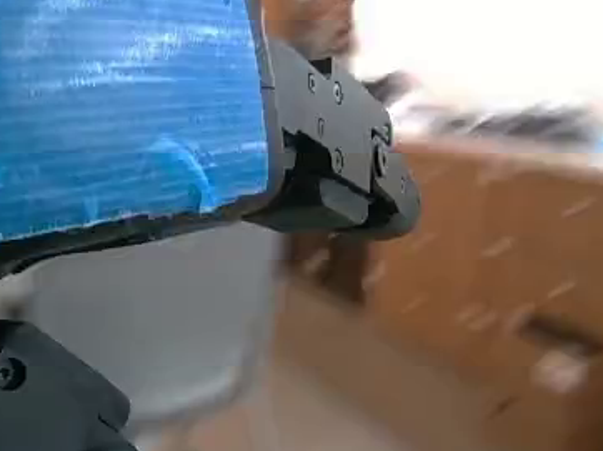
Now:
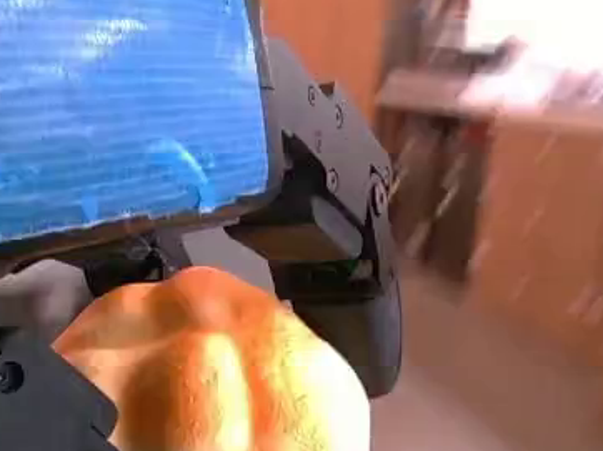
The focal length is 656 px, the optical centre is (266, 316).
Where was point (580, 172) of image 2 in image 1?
[462, 196]
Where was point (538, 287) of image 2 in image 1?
[429, 301]
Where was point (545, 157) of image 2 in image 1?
[431, 182]
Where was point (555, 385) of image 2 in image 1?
[448, 391]
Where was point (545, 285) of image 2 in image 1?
[435, 299]
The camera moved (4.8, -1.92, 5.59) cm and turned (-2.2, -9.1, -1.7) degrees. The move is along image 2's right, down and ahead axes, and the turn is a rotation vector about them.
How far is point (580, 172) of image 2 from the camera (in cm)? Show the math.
In image 1: (462, 196)
Lens distortion: small
With the camera's turn undone = (462, 196) rotated by (2.2, 9.1, 1.7) degrees = (589, 169)
Shift in x = 589 − 580 = 9 px, too small to triangulate
Depth by eye ≈ 185.3 cm
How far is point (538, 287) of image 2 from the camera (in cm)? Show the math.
In image 1: (429, 301)
Lens distortion: small
With the camera's turn undone = (429, 301) rotated by (2.2, 9.1, 1.7) degrees = (546, 281)
Shift in x = 546 − 538 = 8 px, too small to triangulate
Depth by eye ≈ 204.4 cm
